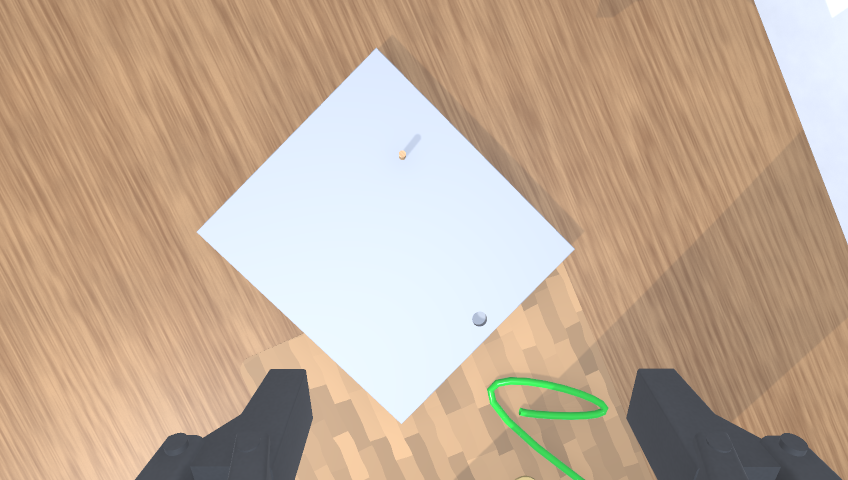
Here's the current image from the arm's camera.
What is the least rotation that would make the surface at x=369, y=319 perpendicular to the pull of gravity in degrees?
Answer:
0°
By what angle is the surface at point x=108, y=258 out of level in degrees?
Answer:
0°
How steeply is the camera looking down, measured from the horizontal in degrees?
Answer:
86°
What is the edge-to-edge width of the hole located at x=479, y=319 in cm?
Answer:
1 centimetre
